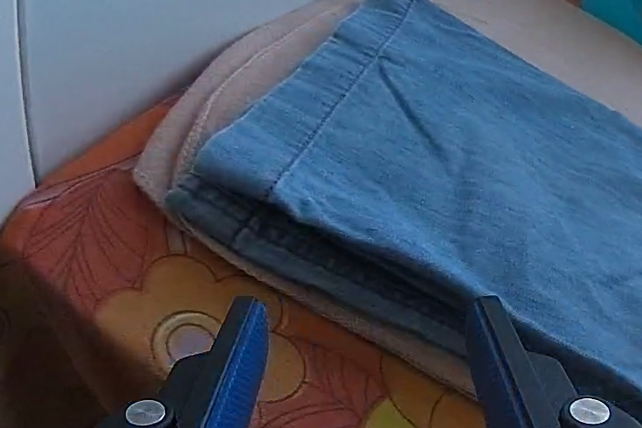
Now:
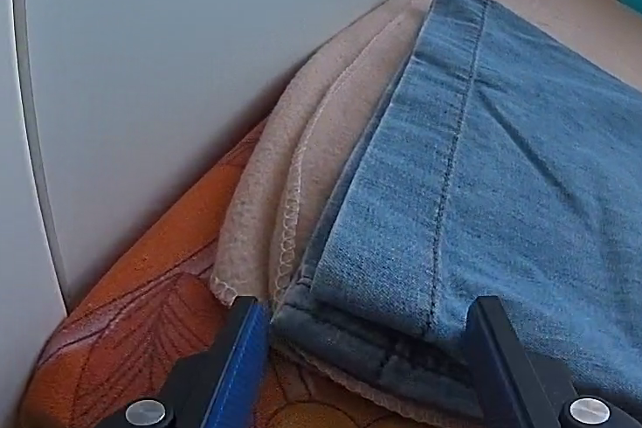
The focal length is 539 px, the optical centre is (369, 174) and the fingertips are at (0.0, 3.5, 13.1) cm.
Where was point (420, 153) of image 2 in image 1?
[306, 102]
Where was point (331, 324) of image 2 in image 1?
[205, 201]
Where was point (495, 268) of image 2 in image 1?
[345, 184]
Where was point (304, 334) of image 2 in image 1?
[184, 207]
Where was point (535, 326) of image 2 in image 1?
[360, 232]
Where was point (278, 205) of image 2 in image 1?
[190, 128]
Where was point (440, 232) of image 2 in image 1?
[303, 151]
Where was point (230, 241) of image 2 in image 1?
[151, 148]
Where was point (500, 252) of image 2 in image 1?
[354, 175]
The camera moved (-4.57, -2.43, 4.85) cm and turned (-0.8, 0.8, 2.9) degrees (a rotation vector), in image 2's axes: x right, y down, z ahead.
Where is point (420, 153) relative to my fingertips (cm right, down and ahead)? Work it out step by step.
Same point in image 1: (306, 102)
Lens distortion: small
Without the rotation = (306, 102) rotated by (0.8, -0.8, -2.9) degrees = (294, 98)
Shift in x = 294 − 420 = -126 px
Pixels from centre = 294 − 369 = -75 px
Depth = (focal length × move right − pixels from centre × move ahead) ÷ shift = (539 × (-4.57) − (-75) × 4.85) ÷ (-126) = (-2463.23 − (-363.75)) ÷ (-126) = -2099.48 ÷ (-126) = 16.7 cm
Right of the camera = (x − centre x) × depth ÷ focal length = (420 − 369) × 16.7 ÷ 539 = 1.6 cm
Down from the camera = (y − centre y) × depth ÷ focal length = (153 − 174) × 16.7 ÷ 539 = -0.7 cm
Offset = (right, down, depth) − fingertips = (1.6, -0.7, 16.7) − (0.0, 3.5, 13.1) = (1.6, -4.2, 3.6) cm
Between the fingers? no
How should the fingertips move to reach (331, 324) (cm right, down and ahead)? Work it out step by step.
Same point in image 1: (205, 201)
Lens distortion: small
Without the rotation = (205, 201) rotated by (0.8, -0.8, -2.9) degrees = (198, 202)
Shift in x = 198 − 331 = -133 px
Pixels from centre = 198 − 369 = -171 px
Depth = (focal length × move right − pixels from centre × move ahead) ÷ shift = (539 × (-4.57) − (-171) × 4.85) ÷ (-133) = (-2463.23 − (-829.35)) ÷ (-133) = -1633.88 ÷ (-133) = 12.3 cm
Right of the camera = (x − centre x) × depth ÷ focal length = (331 − 369) × 12.3 ÷ 539 = -0.9 cm
Down from the camera = (y − centre y) × depth ÷ focal length = (324 − 174) × 12.3 ÷ 539 = 3.4 cm
Offset = (right, down, depth) − fingertips = (-0.9, 3.4, 12.3) − (0.0, 3.5, 13.1) = (-0.9, -0.1, -0.8) cm
Between the fingers? yes
